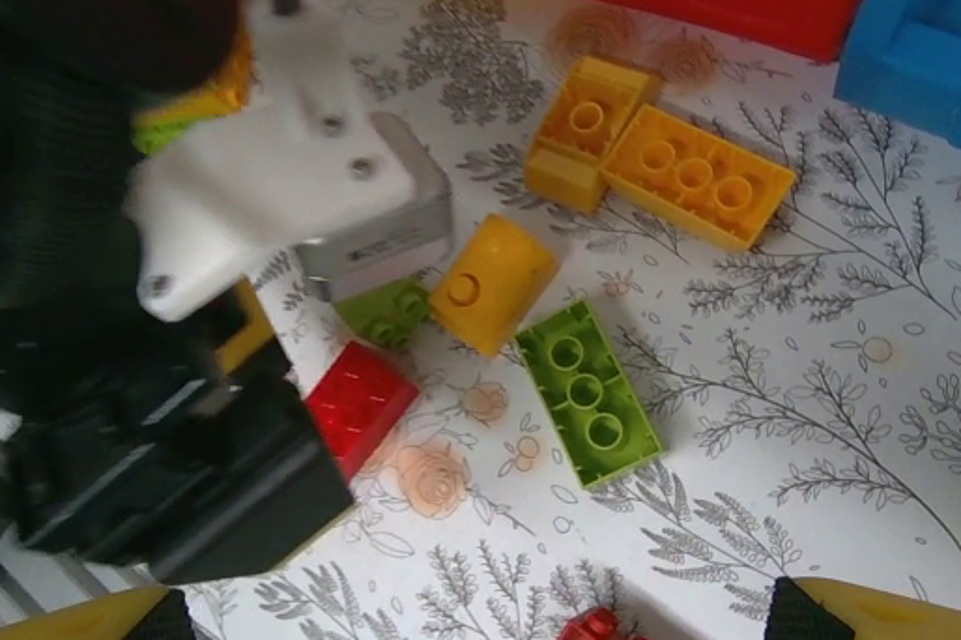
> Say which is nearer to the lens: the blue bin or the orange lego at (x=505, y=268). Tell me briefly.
The blue bin, I think.
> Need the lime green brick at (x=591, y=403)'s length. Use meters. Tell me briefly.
Around 0.062 m, longest side.
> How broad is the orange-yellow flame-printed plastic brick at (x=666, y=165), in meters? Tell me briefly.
About 0.035 m.
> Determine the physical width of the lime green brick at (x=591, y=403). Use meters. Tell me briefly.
Close to 0.031 m.
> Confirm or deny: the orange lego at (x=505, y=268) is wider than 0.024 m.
yep
